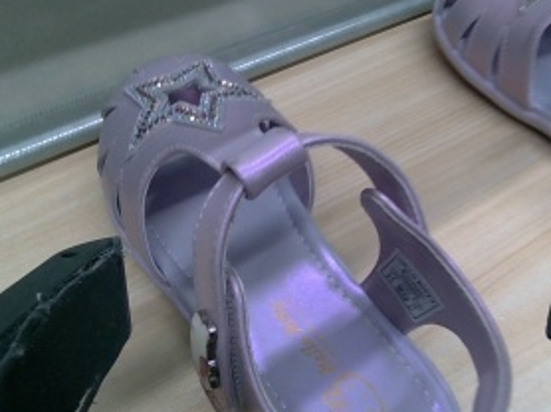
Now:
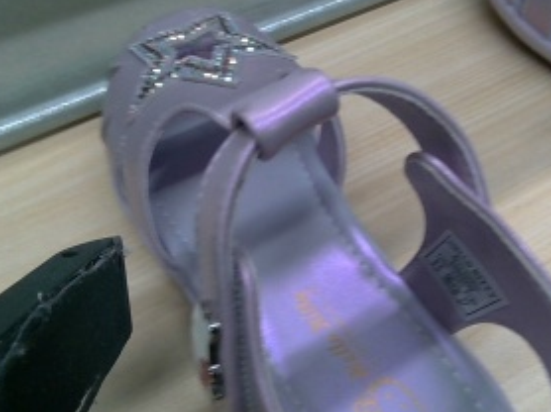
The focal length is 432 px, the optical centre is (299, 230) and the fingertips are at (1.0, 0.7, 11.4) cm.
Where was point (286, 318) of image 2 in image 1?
[266, 324]
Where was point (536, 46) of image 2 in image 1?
[477, 85]
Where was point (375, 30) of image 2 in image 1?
[339, 68]
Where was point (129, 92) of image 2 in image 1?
[126, 131]
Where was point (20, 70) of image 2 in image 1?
[15, 102]
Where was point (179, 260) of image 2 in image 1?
[171, 277]
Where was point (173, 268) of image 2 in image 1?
[166, 284]
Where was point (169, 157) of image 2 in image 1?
[160, 184]
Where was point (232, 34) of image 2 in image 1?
[216, 81]
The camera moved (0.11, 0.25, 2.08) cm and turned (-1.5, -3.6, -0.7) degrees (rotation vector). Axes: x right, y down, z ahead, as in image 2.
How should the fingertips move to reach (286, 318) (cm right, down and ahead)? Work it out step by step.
Same point in image 1: (266, 324)
Lens distortion: small
Without the rotation = (266, 324) rotated by (1.5, 3.6, 0.7) degrees = (292, 312)
Parallax in x = 292 - 286 = 6 px, too small to triangulate
Depth by eye ≈ 11.5 cm
Right of the camera = (x - centre x) · depth / focal length = (286 - 299) · 11.5 / 432 = -0.3 cm
Down from the camera = (y - centre y) · depth / focal length = (318 - 230) · 11.5 / 432 = 2.3 cm
From the fingertips = (right, down, depth) - fingertips = (-0.3, 2.3, 11.5) - (1.0, 0.7, 11.4) = (-1.3, 1.6, 0.1) cm
Between the fingers? maybe
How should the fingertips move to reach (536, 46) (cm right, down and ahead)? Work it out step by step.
Same point in image 1: (477, 85)
Lens distortion: small
Without the rotation = (477, 85) rotated by (1.5, 3.6, 0.7) degrees = (513, 70)
Parallax in y = 70 - 46 = 24 px
Pixels from centre = 70 - 230 = -160 px
Depth = (focal length · move down - pixels from centre · move ahead) / parallax = (432 · 0.25 - (-160) · 2.08) / 24 = (108 - (-332.8)) / 24 = 440.8 / 24 = 18.4 cm
Right of the camera = (x - centre x) · depth / focal length = (536 - 299) · 18.4 / 432 = 10.1 cm
Down from the camera = (y - centre y) · depth / focal length = (46 - 230) · 18.4 / 432 = -7.8 cm
From the fingertips = (right, down, depth) - fingertips = (10.1, -7.8, 18.4) - (1.0, 0.7, 11.4) = (9.1, -8.5, 7.0) cm
Between the fingers? no
